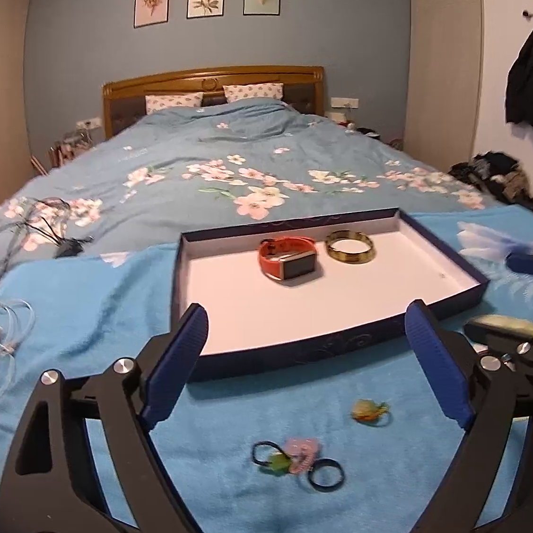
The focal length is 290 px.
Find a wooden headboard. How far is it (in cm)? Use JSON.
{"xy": [303, 83], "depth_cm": 210.0}
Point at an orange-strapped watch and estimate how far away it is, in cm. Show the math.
Pixel: (283, 268)
Endpoints: (258, 262), (317, 253)
Apparent size = √((317 - 258)² + (262 - 253)²) = 60 px
Actual size ≈ 6.2 cm
Distance from the camera = focal length · actual size / apparent size = 290 · 6.2 / 60 = 30.0 cm
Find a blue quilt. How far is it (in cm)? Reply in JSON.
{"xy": [249, 160], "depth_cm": 96.3}
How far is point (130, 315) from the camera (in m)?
0.233
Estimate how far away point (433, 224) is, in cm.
42.2
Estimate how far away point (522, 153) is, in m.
1.395
